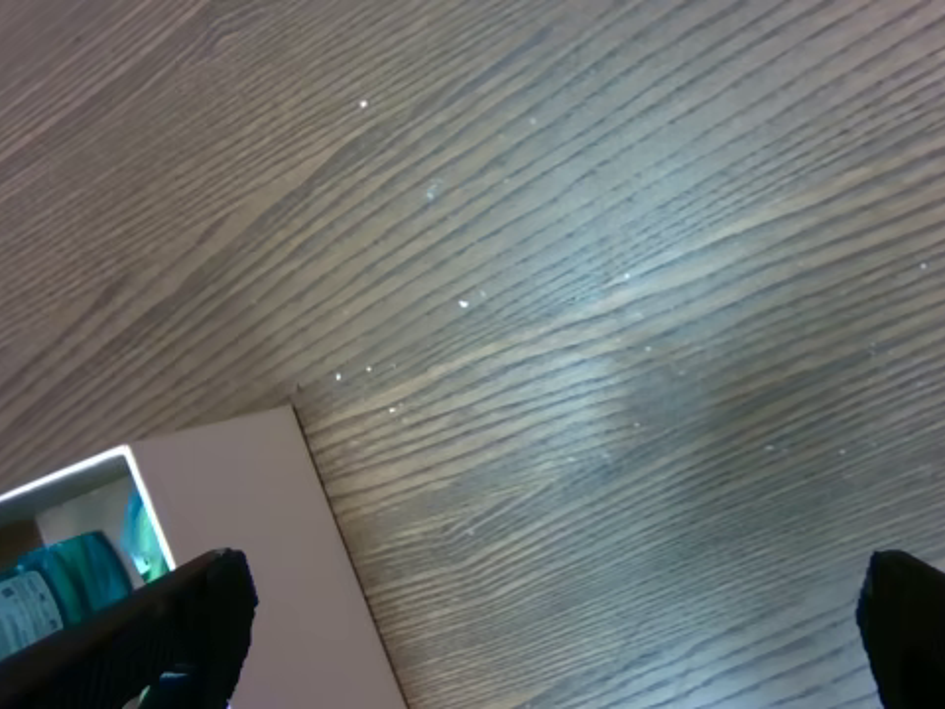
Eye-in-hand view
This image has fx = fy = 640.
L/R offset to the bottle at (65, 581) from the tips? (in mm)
250 mm left
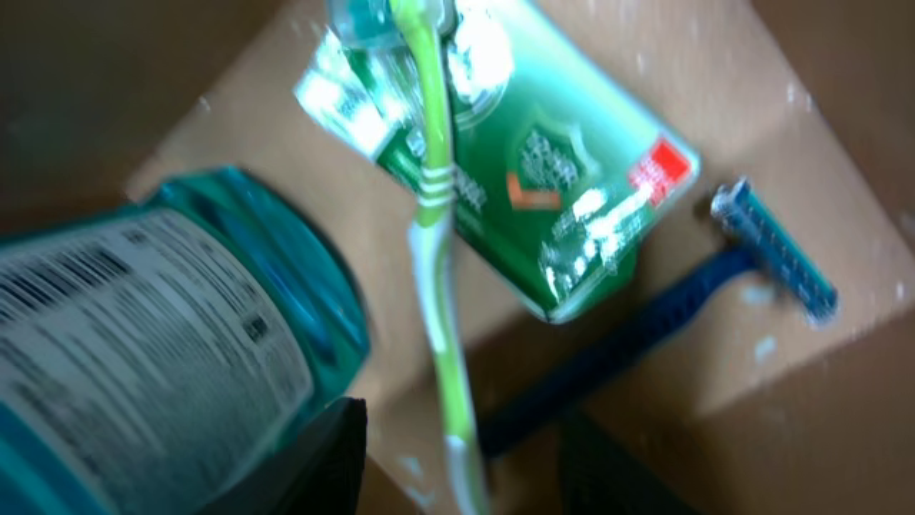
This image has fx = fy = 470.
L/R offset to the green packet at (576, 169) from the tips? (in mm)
28 mm right
